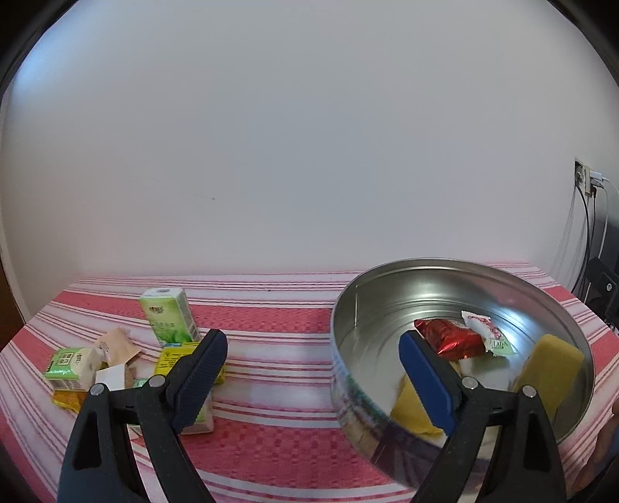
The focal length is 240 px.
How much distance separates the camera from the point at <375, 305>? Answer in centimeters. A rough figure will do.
About 26 centimeters.
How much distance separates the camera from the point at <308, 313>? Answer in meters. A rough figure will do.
Around 0.31 meters.
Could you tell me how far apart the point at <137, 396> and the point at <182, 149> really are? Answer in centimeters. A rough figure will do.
About 39 centimeters.
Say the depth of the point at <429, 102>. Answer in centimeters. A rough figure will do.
Close to 30 centimeters.
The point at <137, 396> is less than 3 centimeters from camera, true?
No.
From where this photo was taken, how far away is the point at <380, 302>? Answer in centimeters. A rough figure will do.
26 centimeters from the camera.
